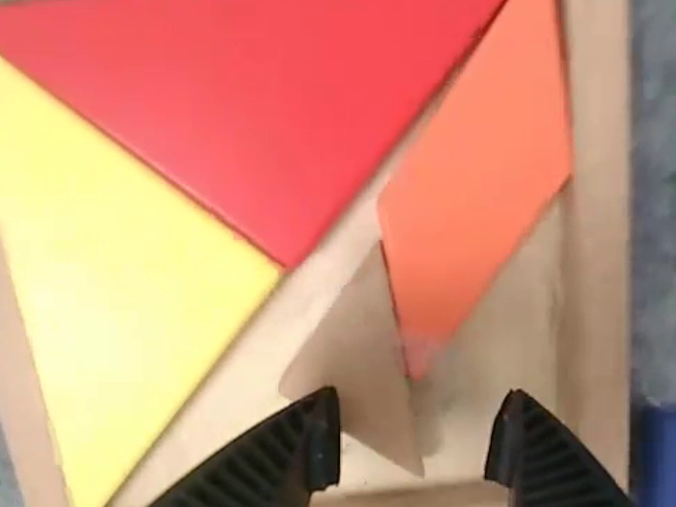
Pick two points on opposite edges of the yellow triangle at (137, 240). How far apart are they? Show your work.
Actual size ≈ 4.2 cm
Edge pixels: (11, 274), (217, 219)
Size in the image = sqrt((217 - 11)^2 + (274 - 219)^2) = 213 px
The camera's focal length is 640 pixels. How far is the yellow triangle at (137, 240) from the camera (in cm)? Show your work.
Distance = focal length * actual size / size in the image = 640 * 4.2 / 213 = 12.6 cm
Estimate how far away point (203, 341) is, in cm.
12.7
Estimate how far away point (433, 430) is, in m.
0.134
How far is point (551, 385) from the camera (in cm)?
13.2
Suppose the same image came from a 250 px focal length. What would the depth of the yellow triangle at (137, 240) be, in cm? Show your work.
Distance = focal length * actual size / size in the image = 250 * 4.2 / 213 = 4.9 cm
